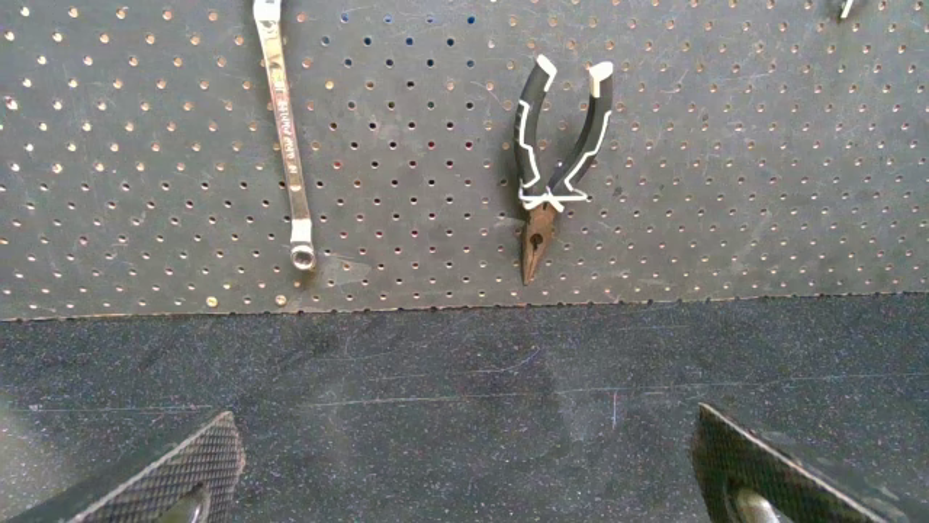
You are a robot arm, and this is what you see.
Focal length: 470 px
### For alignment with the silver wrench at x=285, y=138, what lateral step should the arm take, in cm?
left by 12.5

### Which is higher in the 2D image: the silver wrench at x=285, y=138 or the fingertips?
the silver wrench at x=285, y=138

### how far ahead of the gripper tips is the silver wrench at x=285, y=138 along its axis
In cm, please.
23.0

